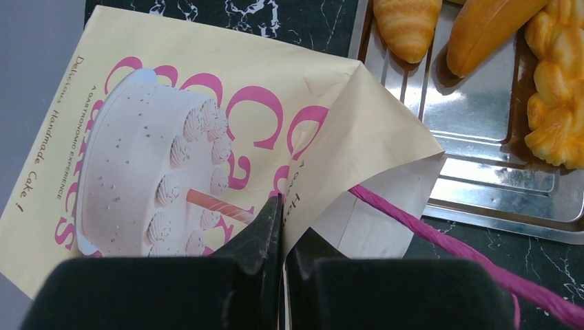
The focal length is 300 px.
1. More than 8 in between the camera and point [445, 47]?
Yes
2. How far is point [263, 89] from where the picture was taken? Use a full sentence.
The estimated depth of point [263, 89] from the camera is 6.0 in.
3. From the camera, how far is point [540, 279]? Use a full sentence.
Relative to the camera, point [540, 279] sits at a depth of 10.5 in.
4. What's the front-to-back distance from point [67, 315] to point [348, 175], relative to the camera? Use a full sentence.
Point [348, 175] is more remote from the camera than point [67, 315] by 2.6 in.
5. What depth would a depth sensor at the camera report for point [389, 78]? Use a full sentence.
Point [389, 78] sits 12.8 in from the camera.
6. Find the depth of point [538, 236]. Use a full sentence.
Along the camera's viewing axis, point [538, 236] is 10.6 in out.
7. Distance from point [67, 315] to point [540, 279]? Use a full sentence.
A straight line from point [540, 279] to point [67, 315] would be 14.1 in long.
